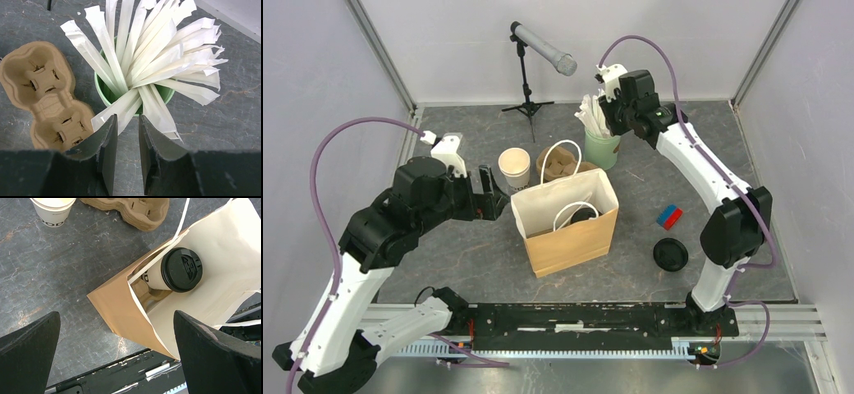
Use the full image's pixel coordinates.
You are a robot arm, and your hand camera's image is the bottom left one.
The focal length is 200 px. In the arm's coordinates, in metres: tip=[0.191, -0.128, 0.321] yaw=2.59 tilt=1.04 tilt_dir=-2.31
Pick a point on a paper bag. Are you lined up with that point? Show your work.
Paper bag: pixel (236, 249)
Where the gripper would land if lowered straight down: (76, 316)
Offset right in the image ~ 0.229 m
Offset up in the image ~ 0.103 m
Image right, in the arm's axes = (cos(yaw), sin(yaw)) = (cos(2.59), sin(2.59)) = (-0.852, 0.524)
Image up, in the arm's axes = (-sin(yaw), cos(yaw)) = (-0.524, -0.852)
Move = offset right * image right + offset up * image up = 0.229 * (-0.852, 0.524) + 0.103 * (-0.524, -0.852) = (-0.249, 0.032) m
New position = tip + move = (0.191, -0.128) + (-0.249, 0.032) = (-0.058, -0.096) m
Distance to move = sqrt((-0.249)**2 + 0.032**2) = 0.251 m
Lined up (within 0.02 m)? 0.251 >= 0.02, so no
